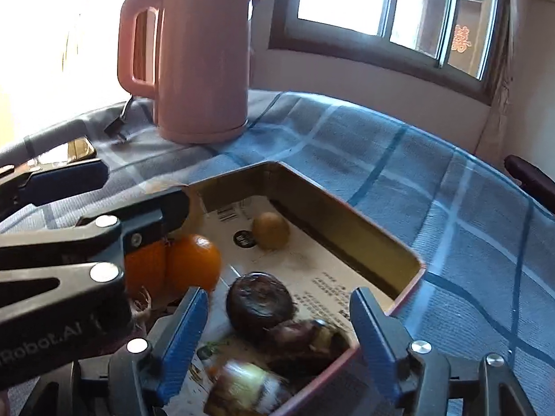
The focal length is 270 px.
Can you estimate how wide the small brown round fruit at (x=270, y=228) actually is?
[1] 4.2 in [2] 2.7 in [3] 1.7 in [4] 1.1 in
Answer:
4
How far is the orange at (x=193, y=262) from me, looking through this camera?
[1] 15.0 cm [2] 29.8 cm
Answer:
1
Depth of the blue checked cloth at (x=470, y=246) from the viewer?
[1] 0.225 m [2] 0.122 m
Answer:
1
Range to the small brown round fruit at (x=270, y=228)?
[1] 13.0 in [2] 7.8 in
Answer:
2
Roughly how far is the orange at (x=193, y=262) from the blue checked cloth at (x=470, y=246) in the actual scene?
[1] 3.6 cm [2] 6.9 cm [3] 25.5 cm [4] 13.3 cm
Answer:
3
